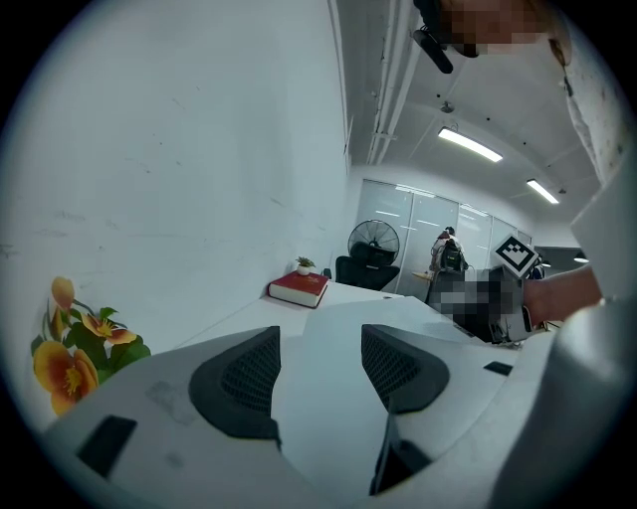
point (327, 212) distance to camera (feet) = 4.3
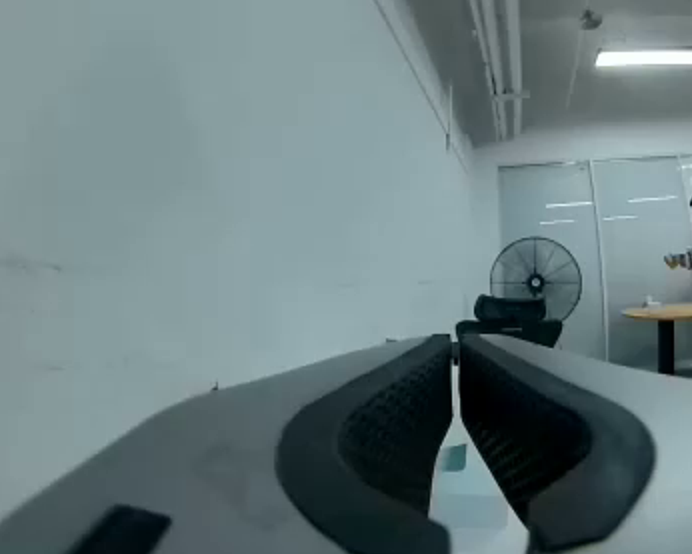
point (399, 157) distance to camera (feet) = 3.9
